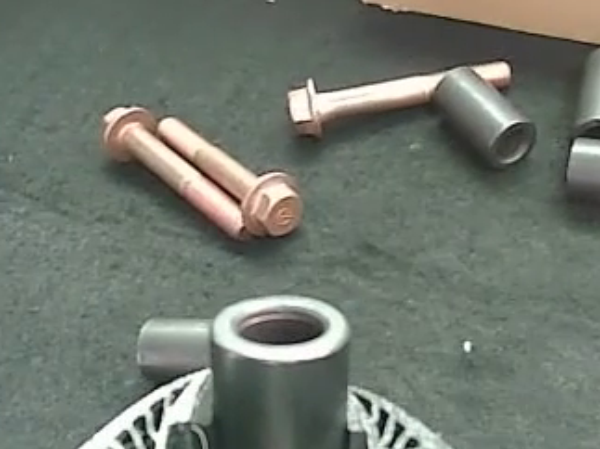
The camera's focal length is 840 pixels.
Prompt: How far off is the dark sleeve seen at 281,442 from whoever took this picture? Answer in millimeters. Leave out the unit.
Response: 113

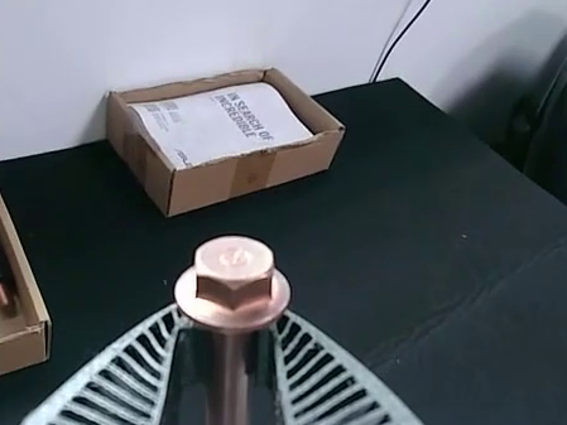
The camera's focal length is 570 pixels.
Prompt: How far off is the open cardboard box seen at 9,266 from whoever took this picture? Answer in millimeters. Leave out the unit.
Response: 393

